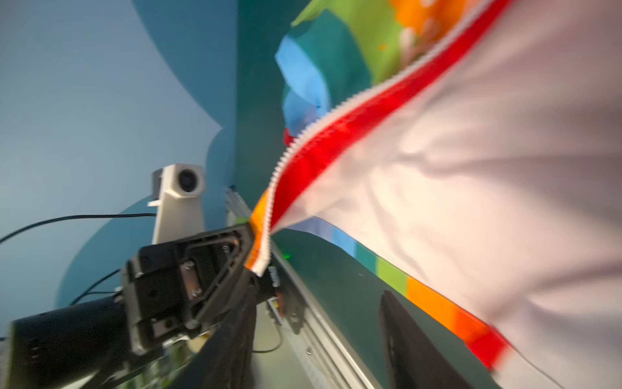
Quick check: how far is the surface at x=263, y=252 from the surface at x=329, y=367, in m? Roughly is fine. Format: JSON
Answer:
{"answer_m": 0.27}
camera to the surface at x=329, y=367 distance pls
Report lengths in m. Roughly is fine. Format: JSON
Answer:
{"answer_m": 0.32}
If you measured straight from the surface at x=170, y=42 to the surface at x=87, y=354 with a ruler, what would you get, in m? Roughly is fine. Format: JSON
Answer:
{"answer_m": 0.50}
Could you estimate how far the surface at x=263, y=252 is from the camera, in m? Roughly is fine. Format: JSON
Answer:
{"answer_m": 0.16}
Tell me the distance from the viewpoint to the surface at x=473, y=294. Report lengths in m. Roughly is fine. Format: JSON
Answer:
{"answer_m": 0.15}
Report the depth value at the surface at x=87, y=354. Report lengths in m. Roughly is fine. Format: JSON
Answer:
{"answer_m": 0.18}
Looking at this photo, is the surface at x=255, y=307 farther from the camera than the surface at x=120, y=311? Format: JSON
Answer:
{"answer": false}
